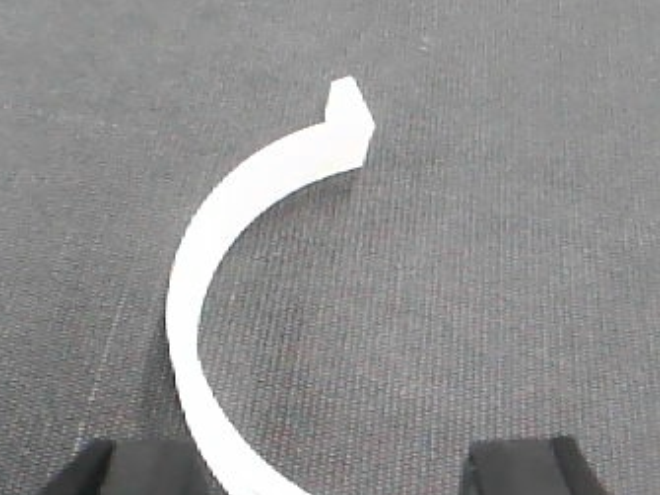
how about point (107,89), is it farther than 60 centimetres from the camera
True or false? false
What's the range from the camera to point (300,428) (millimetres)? 294
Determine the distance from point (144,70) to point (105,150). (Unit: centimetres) 4.3
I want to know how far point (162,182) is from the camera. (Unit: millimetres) 346
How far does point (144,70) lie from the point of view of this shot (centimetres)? 37.8
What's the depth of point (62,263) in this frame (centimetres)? 32.3
